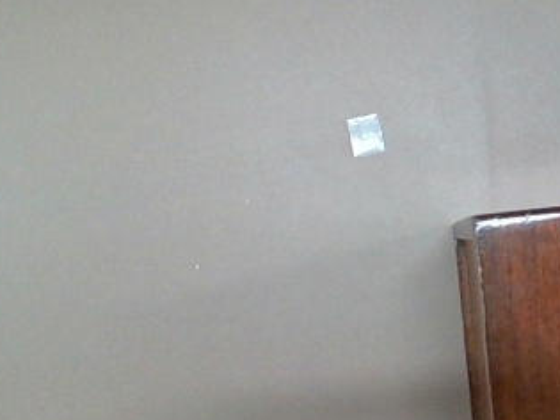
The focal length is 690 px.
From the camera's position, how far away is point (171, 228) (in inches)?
21.85

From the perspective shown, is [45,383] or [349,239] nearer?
[349,239]

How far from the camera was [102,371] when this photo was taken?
22.03 inches

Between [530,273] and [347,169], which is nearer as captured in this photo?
[530,273]

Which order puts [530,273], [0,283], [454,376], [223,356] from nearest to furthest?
[530,273] < [454,376] < [223,356] < [0,283]

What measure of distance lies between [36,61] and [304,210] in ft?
0.784

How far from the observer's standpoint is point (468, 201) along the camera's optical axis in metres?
0.514

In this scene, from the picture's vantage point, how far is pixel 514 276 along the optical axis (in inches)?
12.05

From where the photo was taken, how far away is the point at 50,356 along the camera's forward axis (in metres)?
0.568

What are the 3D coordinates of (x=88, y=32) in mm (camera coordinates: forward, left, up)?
(575, 145, 134)

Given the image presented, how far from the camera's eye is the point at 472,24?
0.520 meters

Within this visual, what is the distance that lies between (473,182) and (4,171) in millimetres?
365

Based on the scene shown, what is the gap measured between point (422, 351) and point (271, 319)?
0.392 feet

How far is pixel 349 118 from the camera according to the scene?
1.751 feet

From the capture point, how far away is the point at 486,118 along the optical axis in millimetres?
514

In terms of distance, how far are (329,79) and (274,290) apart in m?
0.167

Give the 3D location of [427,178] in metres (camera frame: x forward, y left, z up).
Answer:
(0.520, -0.113, 0.024)

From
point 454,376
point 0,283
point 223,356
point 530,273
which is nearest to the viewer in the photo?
point 530,273

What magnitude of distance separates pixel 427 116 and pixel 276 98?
11.6 cm

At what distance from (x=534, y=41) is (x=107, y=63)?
1.074 feet

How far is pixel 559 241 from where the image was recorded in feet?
0.995

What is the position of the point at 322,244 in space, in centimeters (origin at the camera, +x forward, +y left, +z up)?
(53.3, -3.4, -2.7)

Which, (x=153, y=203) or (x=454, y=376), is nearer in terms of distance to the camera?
(x=454, y=376)
